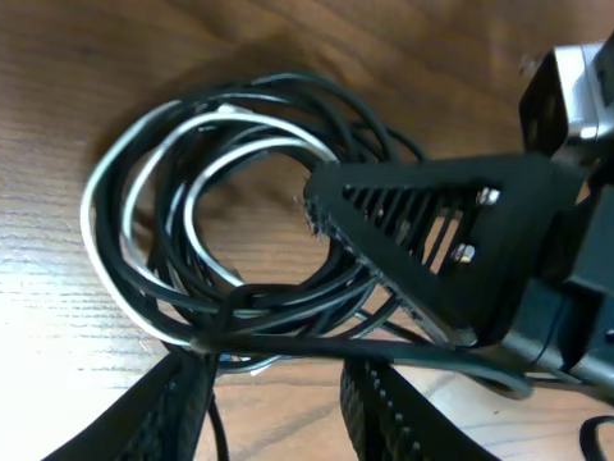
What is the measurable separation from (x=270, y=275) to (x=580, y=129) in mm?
146

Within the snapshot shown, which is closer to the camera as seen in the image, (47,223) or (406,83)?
(47,223)

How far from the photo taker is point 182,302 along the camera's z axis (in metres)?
0.161

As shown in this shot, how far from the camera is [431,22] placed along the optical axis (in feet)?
0.793

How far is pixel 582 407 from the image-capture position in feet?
1.500

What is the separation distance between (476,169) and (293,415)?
0.181m

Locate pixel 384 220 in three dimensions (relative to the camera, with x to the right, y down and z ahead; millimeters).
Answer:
(27, -3, 153)

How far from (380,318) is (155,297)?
3.44 inches

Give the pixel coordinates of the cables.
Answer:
[260, 305]

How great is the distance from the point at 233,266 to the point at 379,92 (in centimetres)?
12.4

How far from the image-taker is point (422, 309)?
13.6 centimetres

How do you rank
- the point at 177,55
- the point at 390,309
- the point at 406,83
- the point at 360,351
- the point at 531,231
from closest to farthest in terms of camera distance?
1. the point at 360,351
2. the point at 531,231
3. the point at 390,309
4. the point at 177,55
5. the point at 406,83

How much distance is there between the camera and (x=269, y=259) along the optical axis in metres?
0.217

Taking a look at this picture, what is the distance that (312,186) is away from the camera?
0.159 metres

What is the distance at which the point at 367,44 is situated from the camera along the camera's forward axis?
222mm

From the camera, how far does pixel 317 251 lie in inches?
9.15

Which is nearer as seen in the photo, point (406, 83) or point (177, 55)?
point (177, 55)

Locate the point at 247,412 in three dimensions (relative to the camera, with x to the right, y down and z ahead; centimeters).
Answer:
(-3.4, 10.2, 23.0)
